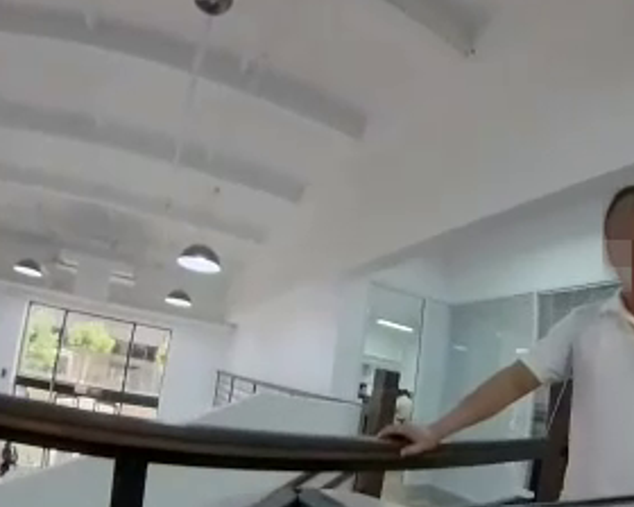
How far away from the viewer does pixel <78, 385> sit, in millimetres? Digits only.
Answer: 4027
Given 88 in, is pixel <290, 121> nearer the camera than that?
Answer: no
